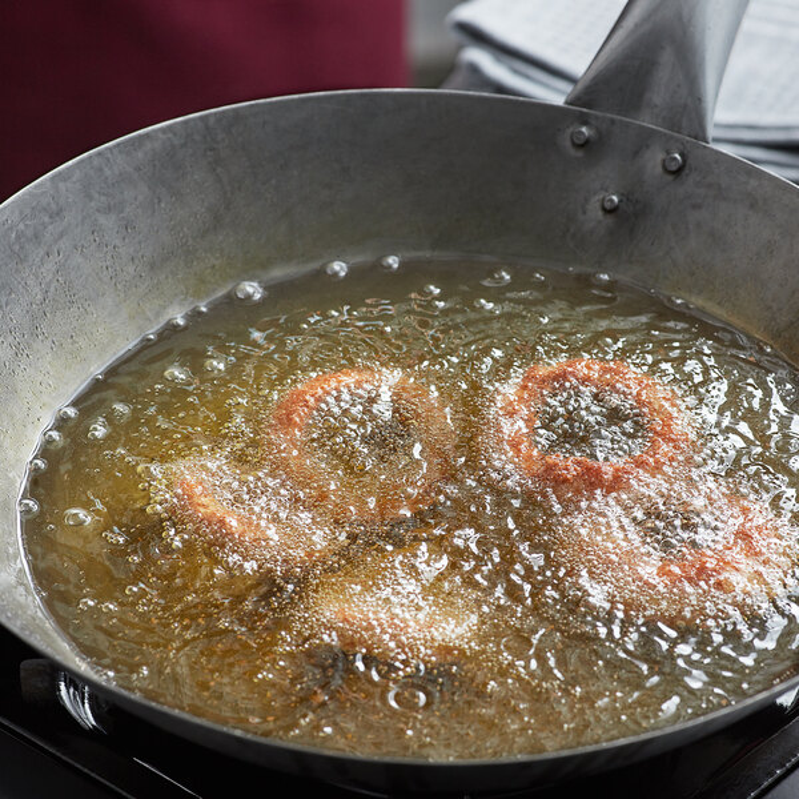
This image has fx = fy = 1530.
range to the donut at pixel <675, 553> - 547mm
farther from camera (the spot at pixel <243, 513> vs the spot at pixel <370, 128>) - The spot at pixel <370, 128>
the spot at pixel <770, 385> camera depth - 635mm
distance camera to the spot at pixel <41, 294> - 633mm
the spot at pixel <770, 385> → the donut at pixel <675, 553> length - 121mm
